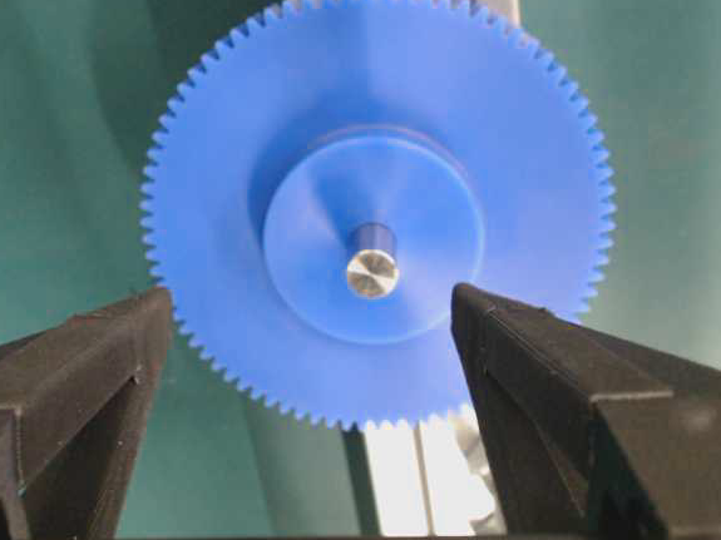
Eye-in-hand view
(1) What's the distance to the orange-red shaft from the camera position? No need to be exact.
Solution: I can't find the orange-red shaft in this picture.
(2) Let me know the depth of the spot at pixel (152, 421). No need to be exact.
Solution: about 0.29 meters
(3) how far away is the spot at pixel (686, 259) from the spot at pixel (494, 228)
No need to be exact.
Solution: about 0.12 meters
